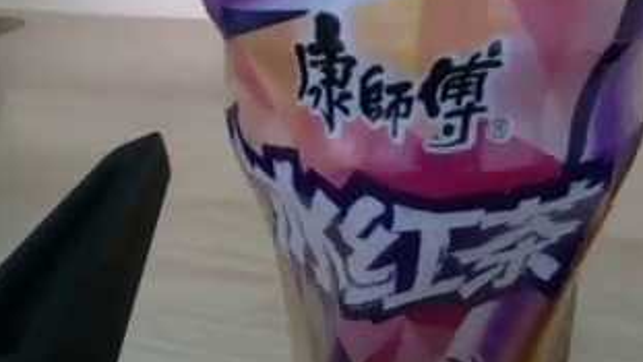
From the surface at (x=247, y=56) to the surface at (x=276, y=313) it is 18.8 centimeters.
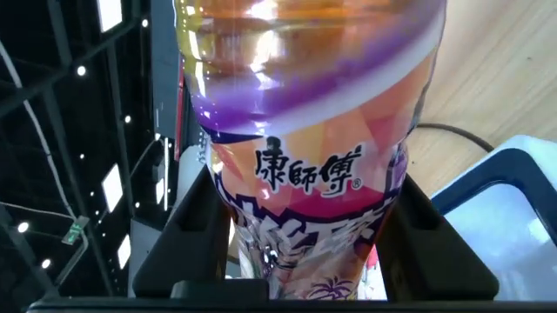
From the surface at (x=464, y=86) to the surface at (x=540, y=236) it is 22.7 centimeters.
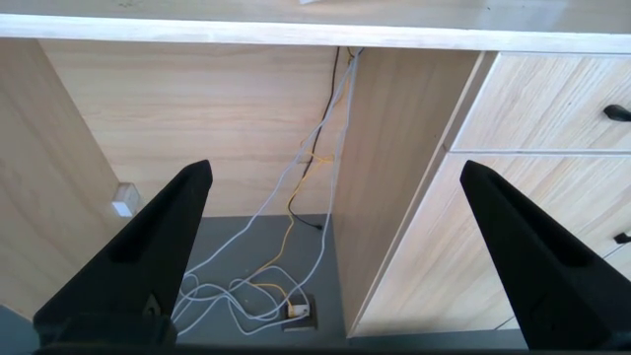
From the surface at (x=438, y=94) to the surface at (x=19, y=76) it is 87.4 centimeters.
